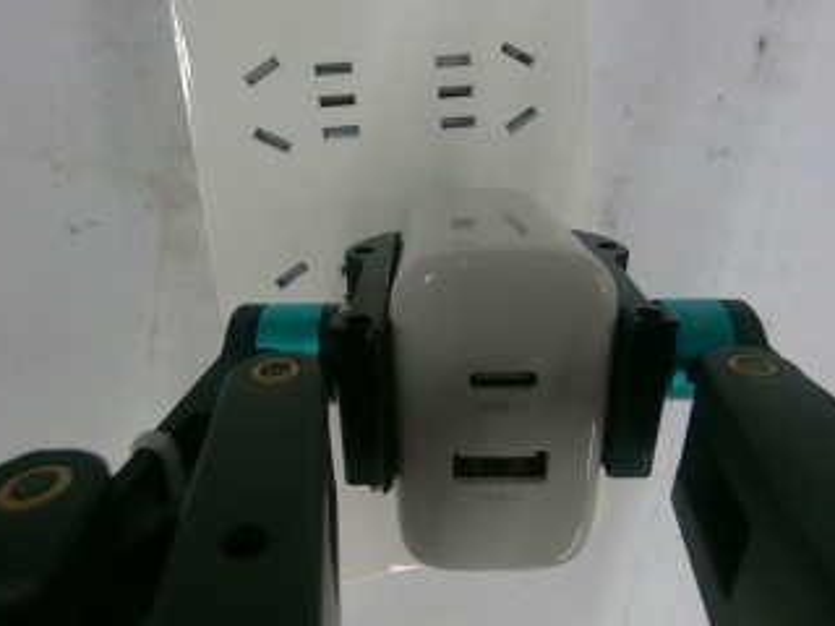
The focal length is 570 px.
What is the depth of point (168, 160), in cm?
14.2
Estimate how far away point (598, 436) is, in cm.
8.4
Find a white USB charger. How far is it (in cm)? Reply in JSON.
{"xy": [497, 392], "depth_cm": 8.0}
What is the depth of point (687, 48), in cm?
15.9
